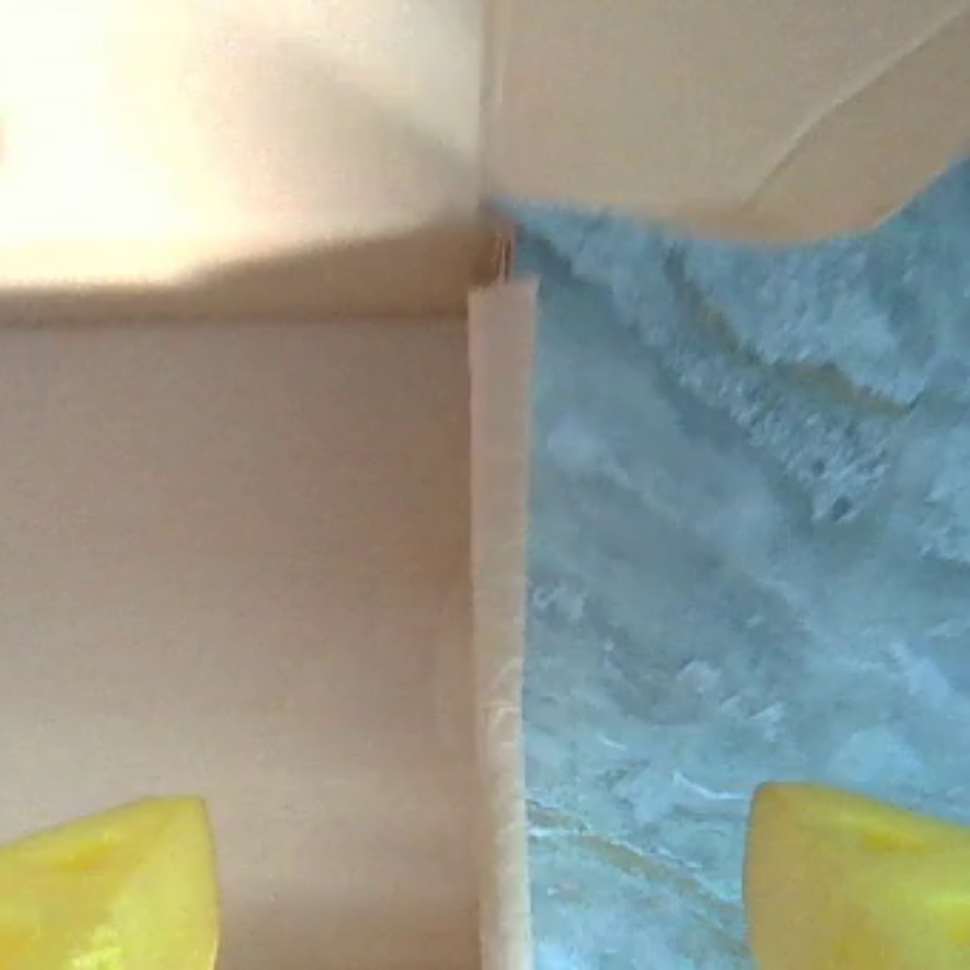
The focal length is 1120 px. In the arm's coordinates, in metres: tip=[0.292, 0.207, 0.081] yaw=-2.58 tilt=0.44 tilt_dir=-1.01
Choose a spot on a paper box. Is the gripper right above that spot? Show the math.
Paper box: pixel (41, 420)
Going straight down, the gripper lands at: (481, 680)
Offset right in the picture ≈ -0.059 m
Offset up in the picture ≈ 0.037 m
Picture right, in the arm's axes = (cos(yaw), sin(yaw)) = (cos(-2.58), sin(-2.58)) = (-0.846, -0.533)
Picture up, in the arm's axes = (-sin(yaw), cos(yaw)) = (0.533, -0.846)
Move = offset right × picture right + offset up × picture up = -0.059 × (-0.846, -0.533) + 0.037 × (0.533, -0.846) = (0.070, 0.000) m
Target = tip + move = (0.292, 0.207) + (0.070, 0.000) = (0.362, 0.207) m
Distance to move = √(0.070² + 0.000²) = 0.070 m
Lined up (within 0.02 m)? 0.070 ≥ 0.02, so no
